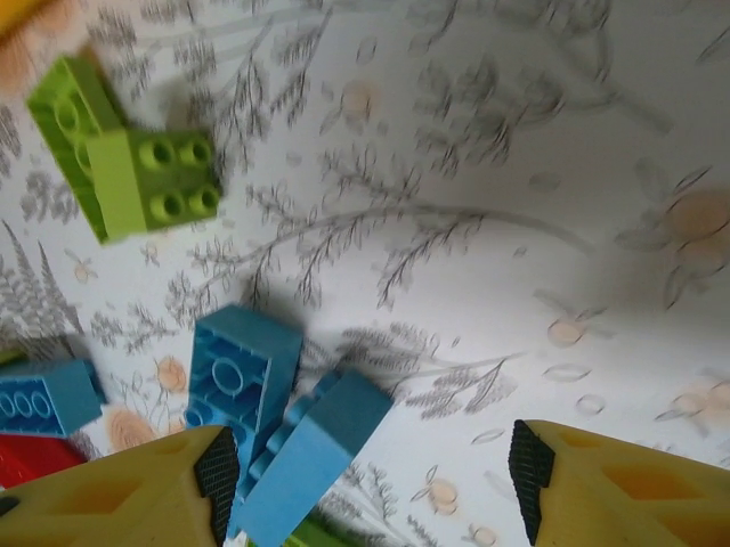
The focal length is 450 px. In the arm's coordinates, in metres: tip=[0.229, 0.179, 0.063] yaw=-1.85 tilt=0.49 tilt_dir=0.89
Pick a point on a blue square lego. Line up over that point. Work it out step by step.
Blue square lego: at (327, 426)
Where the gripper would land: (446, 347)
Offset right in the picture ≈ -0.026 m
Offset up in the picture ≈ -0.018 m
Picture right, in the arm's axes = (cos(yaw), sin(yaw)) = (cos(-1.85), sin(-1.85)) = (-0.276, -0.961)
Picture up, in the arm's axes = (-sin(yaw), cos(yaw)) = (0.961, -0.276)
Move = offset right × picture right + offset up × picture up = -0.026 × (-0.276, -0.961) + (-0.018) × (0.961, -0.276) = (-0.010, 0.030) m
Goal = tip + move = (0.229, 0.179) + (-0.010, 0.030) = (0.219, 0.209) m
Distance to move = √((-0.010)² + 0.030²) = 0.032 m
Already lined up (within 0.02 m)? 0.032 ≥ 0.02, so no
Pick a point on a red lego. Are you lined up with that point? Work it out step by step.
Red lego: at (29, 458)
Where the gripper would land: (446, 347)
Offset right in the picture ≈ -0.222 m
Offset up in the picture ≈ -0.096 m
Picture right, in the arm's axes = (cos(yaw), sin(yaw)) = (cos(-1.85), sin(-1.85)) = (-0.276, -0.961)
Picture up, in the arm's axes = (-sin(yaw), cos(yaw)) = (0.961, -0.276)
Move = offset right × picture right + offset up × picture up = -0.222 × (-0.276, -0.961) + (-0.096) × (0.961, -0.276) = (-0.031, 0.240) m
Goal = tip + move = (0.229, 0.179) + (-0.031, 0.240) = (0.198, 0.419) m
Distance to move = √((-0.031)² + 0.240²) = 0.242 m
Lined up (within 0.02 m)? 0.242 ≥ 0.02, so no
